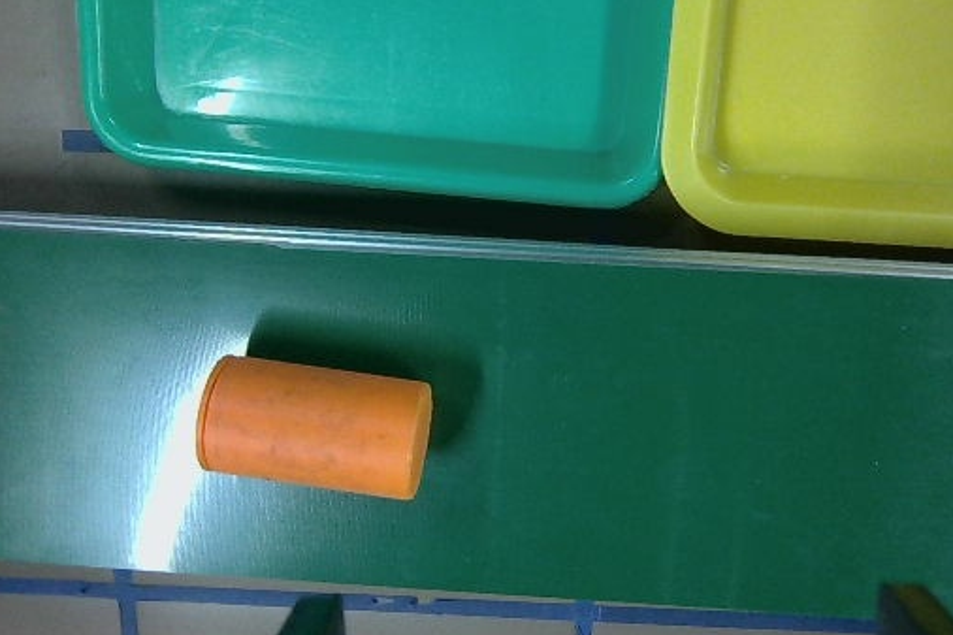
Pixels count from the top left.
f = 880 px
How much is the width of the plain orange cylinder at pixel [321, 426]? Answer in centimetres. 4.3 centimetres
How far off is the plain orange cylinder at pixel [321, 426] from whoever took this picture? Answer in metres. 0.321 metres
